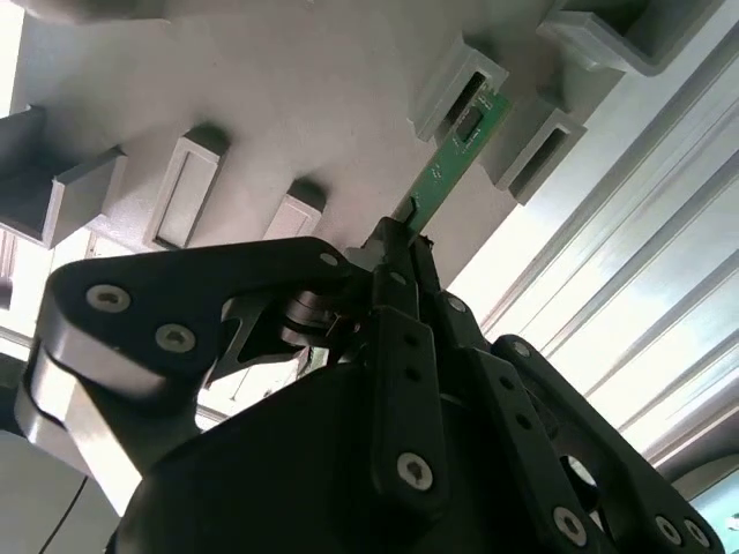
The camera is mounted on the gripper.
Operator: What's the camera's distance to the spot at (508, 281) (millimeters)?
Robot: 231 mm.
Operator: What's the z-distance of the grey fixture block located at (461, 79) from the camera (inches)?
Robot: 6.2 in.
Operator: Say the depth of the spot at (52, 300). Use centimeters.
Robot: 7.0 cm.
